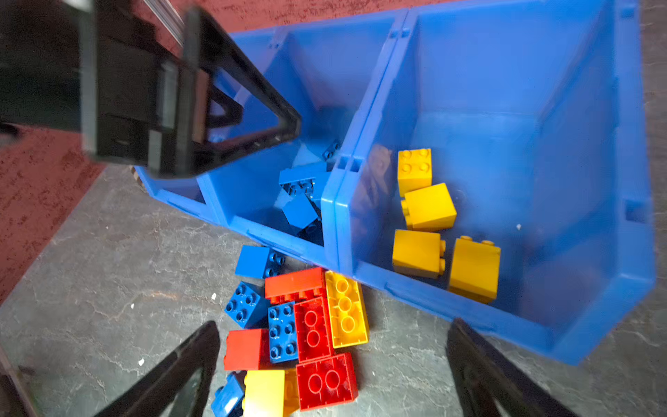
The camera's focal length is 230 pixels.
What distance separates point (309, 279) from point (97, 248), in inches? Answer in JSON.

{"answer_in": 17.2}

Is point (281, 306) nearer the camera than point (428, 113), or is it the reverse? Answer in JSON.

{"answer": "point (281, 306)"}

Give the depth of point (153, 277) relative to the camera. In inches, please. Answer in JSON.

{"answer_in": 13.6}

